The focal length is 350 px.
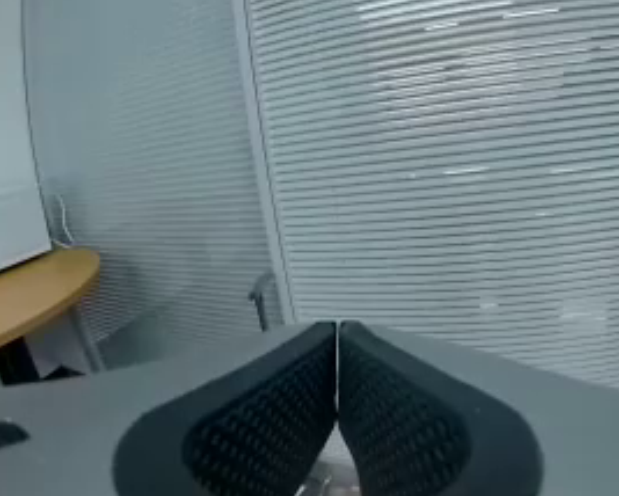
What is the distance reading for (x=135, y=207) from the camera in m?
0.967

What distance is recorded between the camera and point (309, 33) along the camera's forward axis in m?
0.626

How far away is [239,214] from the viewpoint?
83.9 centimetres

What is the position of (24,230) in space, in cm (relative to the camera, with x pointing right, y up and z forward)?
(-94.2, 1.1, 101.7)

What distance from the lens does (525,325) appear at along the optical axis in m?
0.675

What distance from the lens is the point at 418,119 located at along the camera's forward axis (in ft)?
2.013

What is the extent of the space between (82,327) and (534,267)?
151.3 cm

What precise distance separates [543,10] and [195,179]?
85.6 centimetres

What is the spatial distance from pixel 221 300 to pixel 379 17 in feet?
2.584

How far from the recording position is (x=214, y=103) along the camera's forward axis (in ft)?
2.507

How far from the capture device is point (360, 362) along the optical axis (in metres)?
0.099

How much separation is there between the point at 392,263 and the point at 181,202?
553 millimetres

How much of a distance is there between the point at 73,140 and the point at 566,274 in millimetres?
1390

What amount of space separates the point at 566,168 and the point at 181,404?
0.710m

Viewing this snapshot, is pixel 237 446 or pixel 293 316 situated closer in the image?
pixel 237 446

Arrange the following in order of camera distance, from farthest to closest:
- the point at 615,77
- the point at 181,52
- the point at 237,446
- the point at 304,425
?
the point at 181,52
the point at 615,77
the point at 304,425
the point at 237,446

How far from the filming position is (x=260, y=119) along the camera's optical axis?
2.393ft

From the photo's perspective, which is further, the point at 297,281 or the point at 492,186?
the point at 297,281

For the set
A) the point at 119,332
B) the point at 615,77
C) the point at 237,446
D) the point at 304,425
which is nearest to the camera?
the point at 237,446

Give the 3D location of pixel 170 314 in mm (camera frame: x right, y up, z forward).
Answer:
(-416, -207, 1054)

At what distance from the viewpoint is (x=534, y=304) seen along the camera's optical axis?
65.3 centimetres

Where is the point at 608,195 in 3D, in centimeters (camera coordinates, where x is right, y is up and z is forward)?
(56.7, 7.1, 53.0)

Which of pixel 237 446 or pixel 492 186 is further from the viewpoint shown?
pixel 492 186
